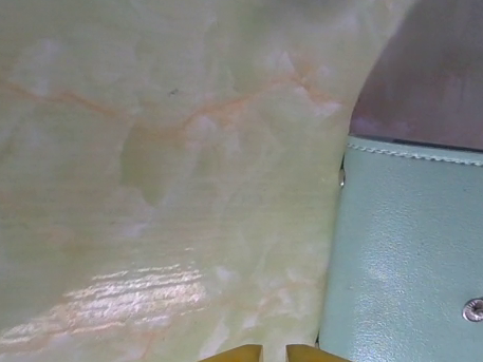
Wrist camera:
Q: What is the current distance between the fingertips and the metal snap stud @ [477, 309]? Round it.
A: 8 centimeters
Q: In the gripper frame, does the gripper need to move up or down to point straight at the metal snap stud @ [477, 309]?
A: down
